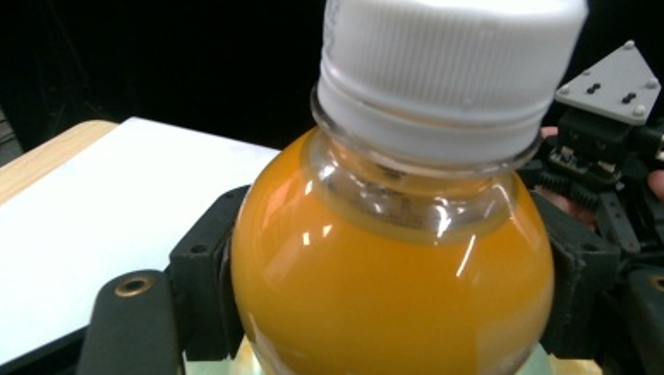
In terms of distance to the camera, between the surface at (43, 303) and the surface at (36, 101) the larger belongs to the surface at (36, 101).
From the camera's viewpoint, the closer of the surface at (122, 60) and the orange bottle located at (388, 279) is the orange bottle located at (388, 279).
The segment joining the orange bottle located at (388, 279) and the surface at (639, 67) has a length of 293 mm.
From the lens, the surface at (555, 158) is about 272 mm away.
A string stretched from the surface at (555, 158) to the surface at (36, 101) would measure 1464 mm.
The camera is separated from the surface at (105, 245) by 351 mm.
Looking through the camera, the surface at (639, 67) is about 246 mm away.
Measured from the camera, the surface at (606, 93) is 243 mm away.
